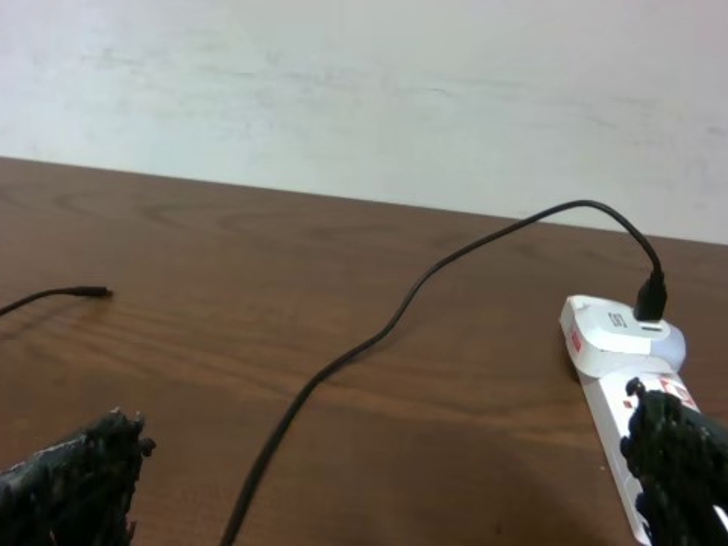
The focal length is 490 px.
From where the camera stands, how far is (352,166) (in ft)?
1.995

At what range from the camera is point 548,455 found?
298 mm

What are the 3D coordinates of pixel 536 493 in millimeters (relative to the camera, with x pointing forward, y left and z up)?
(275, -97, -124)

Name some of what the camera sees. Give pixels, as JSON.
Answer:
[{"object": "cable", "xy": [389, 328]}]

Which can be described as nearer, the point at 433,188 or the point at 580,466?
the point at 580,466

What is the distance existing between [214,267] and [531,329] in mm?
290

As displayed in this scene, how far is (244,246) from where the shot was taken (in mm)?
501

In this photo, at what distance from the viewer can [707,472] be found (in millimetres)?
72

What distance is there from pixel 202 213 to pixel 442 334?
32.0cm

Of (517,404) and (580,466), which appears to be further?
(517,404)

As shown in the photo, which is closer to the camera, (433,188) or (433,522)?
(433,522)

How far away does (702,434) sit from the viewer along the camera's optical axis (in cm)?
7.7

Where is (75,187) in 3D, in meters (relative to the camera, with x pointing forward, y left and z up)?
(0.603, 0.354, 0.105)

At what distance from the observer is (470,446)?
301 mm

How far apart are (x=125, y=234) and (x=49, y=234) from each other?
0.243ft

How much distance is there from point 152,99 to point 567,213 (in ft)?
1.731

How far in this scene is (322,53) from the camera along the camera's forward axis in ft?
1.796

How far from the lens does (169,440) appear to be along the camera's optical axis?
0.295m
